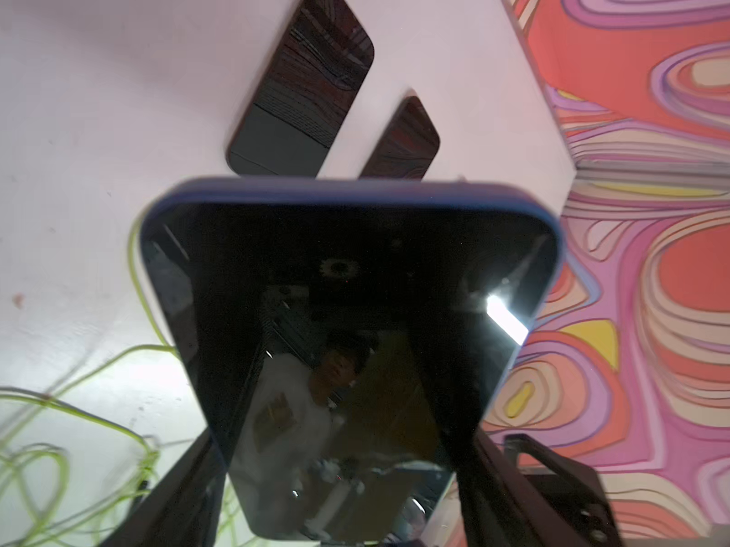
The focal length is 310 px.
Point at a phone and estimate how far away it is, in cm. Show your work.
Location: (322, 61)
Opposite edges: (265, 74), (345, 114)
Size in pixels = sqrt((345 - 265)^2 + (114 - 74)^2) = 89 px
Actual size ≈ 7.3 cm
Distance from the camera = focal length * actual size / size in pixels = 310 * 7.3 / 89 = 25.4 cm
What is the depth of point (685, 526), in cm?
51.2
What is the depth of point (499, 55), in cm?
39.1
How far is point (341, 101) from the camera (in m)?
0.257
